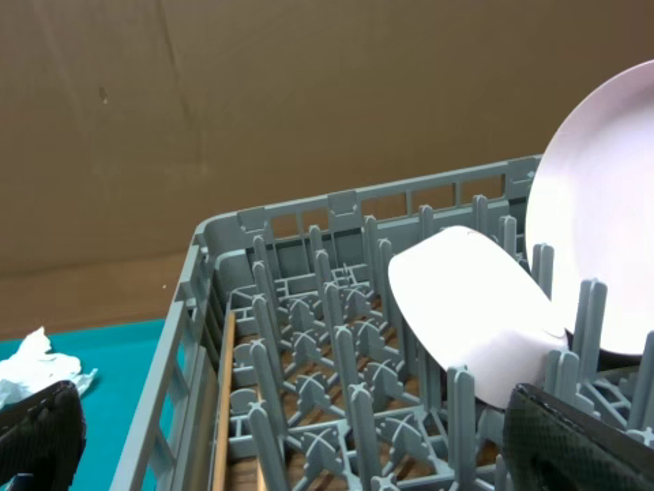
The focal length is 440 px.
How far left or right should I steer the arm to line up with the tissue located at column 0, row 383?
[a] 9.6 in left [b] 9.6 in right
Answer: [a] 9.6 in left
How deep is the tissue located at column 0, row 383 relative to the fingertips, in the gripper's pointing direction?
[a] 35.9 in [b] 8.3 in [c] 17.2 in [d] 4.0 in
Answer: [b] 8.3 in
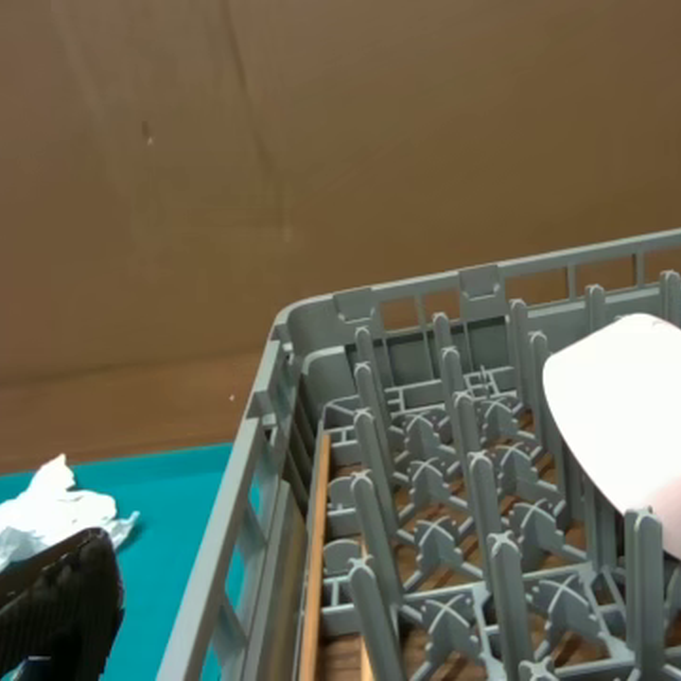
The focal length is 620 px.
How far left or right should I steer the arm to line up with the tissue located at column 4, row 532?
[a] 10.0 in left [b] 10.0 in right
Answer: [a] 10.0 in left
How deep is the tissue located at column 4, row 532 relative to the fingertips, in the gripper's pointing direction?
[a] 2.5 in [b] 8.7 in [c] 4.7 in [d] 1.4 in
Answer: [b] 8.7 in
